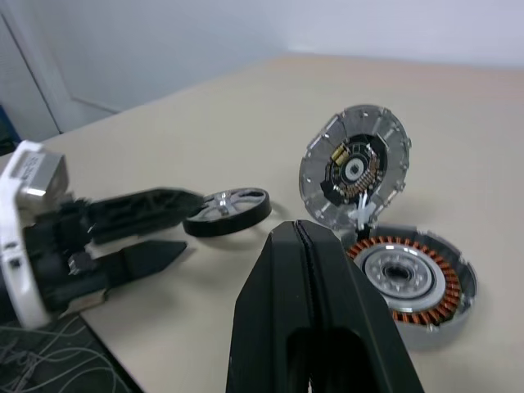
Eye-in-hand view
To grasp the lid at (355, 163), what opening width is needed?

approximately 8.8 centimetres

